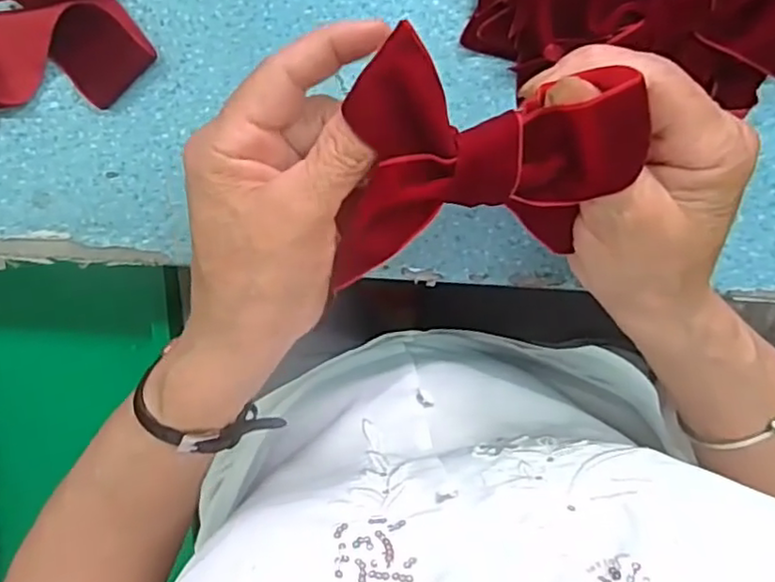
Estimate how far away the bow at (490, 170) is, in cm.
23.6
